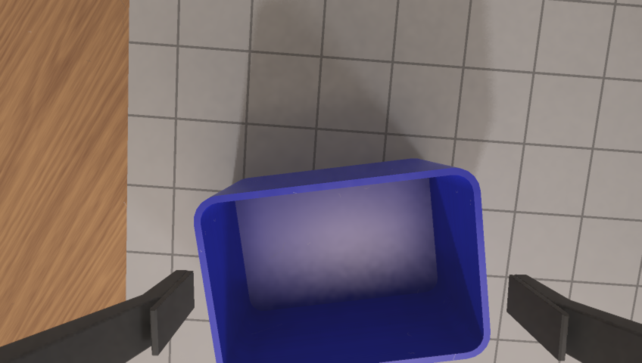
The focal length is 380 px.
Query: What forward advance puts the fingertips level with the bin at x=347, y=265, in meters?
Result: 0.109 meters
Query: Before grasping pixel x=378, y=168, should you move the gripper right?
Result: yes
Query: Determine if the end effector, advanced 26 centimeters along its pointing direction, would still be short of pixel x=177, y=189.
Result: no
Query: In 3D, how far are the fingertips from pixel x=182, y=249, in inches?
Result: 5.9 inches
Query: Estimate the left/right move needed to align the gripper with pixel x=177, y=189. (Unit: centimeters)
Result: left: 10.1 centimeters
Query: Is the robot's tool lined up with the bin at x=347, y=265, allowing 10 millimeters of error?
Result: no
